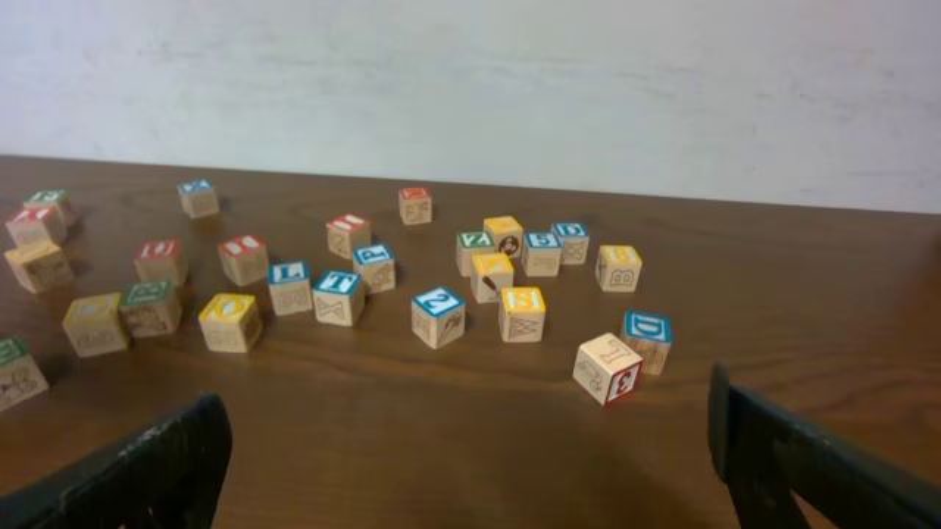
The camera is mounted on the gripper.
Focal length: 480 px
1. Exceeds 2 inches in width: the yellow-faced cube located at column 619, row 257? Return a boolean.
False
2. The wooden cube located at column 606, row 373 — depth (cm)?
About 30.1 centimetres.
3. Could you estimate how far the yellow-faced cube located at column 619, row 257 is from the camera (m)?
About 0.408 metres.
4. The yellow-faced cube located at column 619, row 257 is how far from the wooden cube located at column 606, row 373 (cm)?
About 13.8 centimetres.
